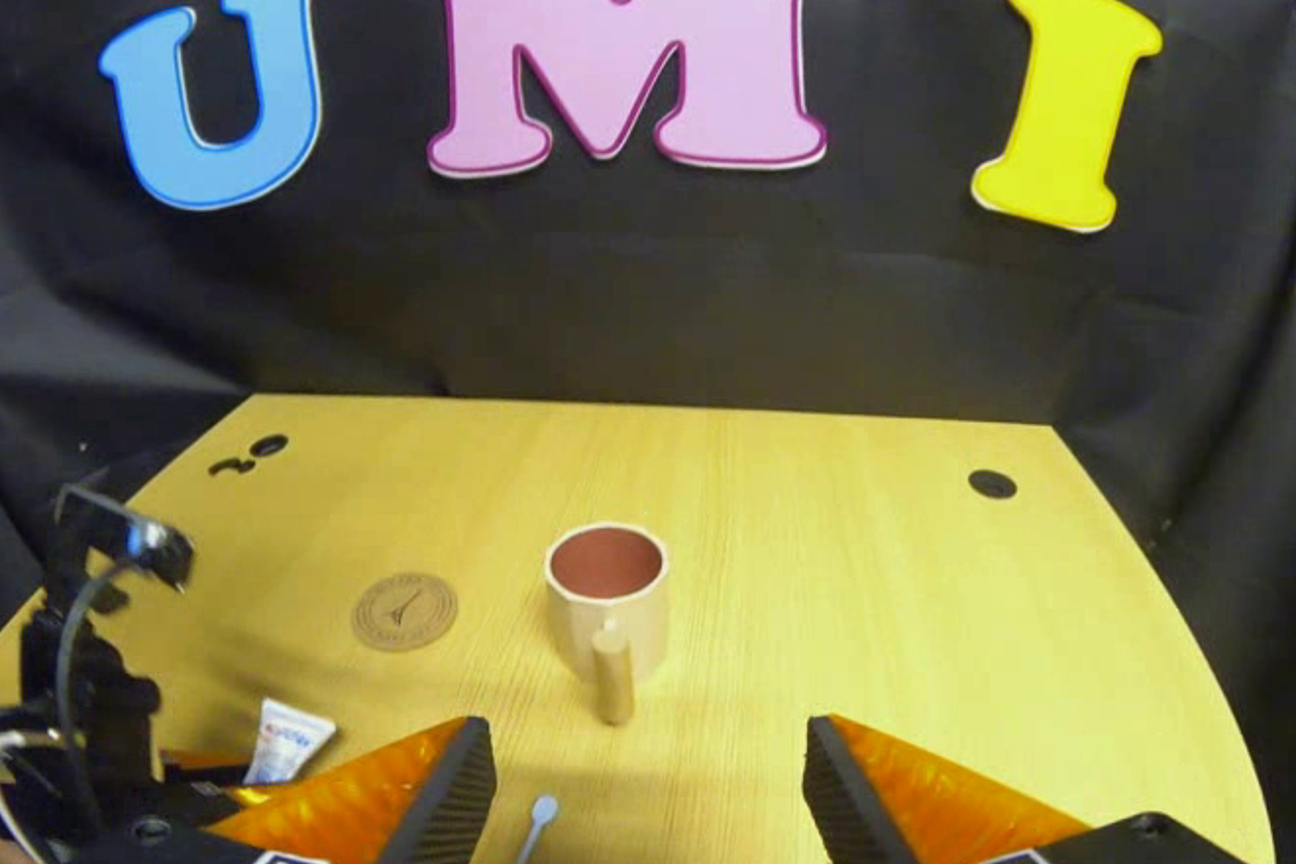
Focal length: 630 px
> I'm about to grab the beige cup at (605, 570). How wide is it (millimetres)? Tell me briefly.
Maybe 70 mm.
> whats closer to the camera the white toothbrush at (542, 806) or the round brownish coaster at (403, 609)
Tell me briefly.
That would be the white toothbrush.
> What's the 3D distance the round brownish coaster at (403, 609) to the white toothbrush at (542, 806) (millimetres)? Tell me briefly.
The distance is about 228 mm.
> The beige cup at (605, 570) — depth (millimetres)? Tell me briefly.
426 mm, roughly.
